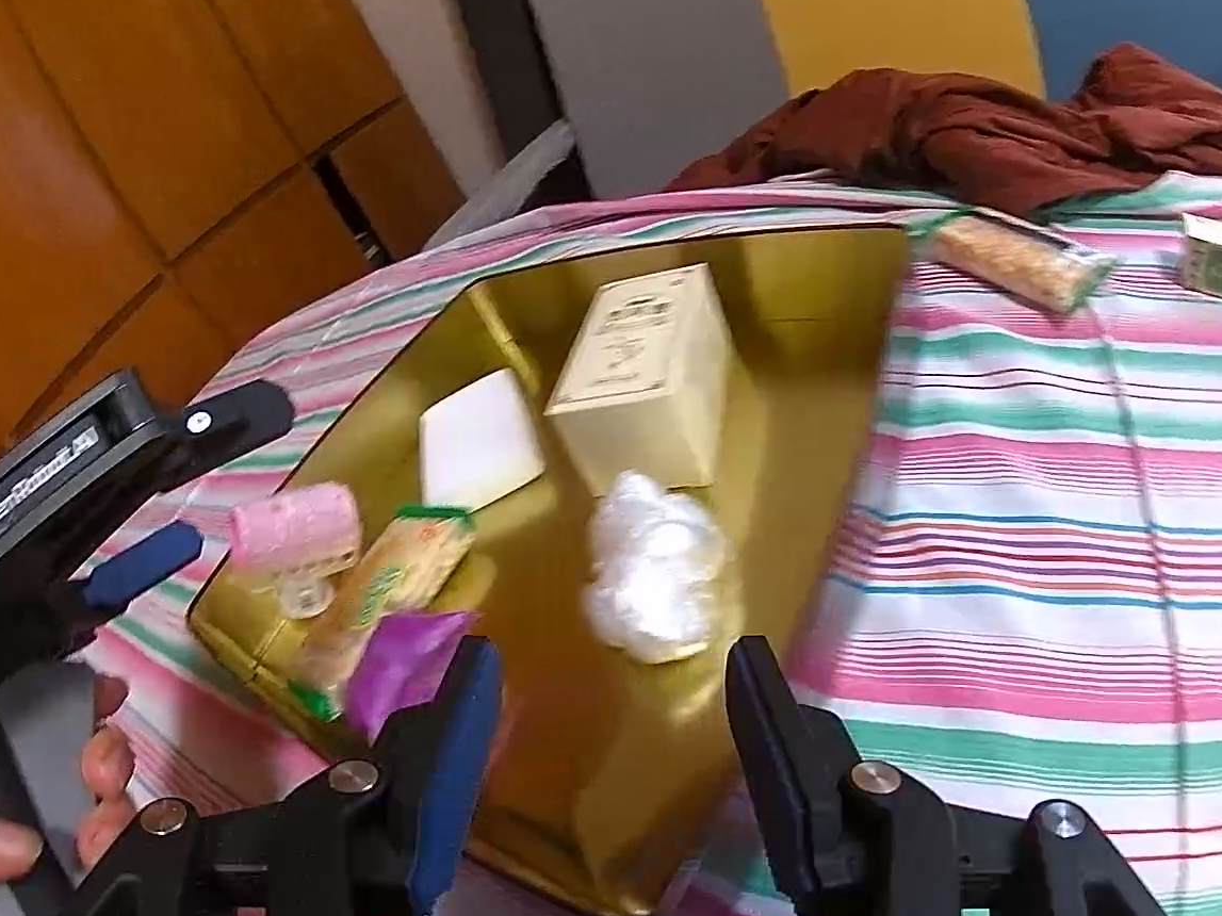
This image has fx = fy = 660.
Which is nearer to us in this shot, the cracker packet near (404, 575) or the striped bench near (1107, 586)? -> The striped bench
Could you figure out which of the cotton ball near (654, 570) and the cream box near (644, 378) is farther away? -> The cream box
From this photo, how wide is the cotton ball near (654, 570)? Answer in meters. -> 0.041 meters
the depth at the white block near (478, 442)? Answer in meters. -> 0.323 meters
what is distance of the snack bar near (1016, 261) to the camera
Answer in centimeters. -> 25.8 centimeters
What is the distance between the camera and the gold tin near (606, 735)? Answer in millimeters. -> 204 millimeters
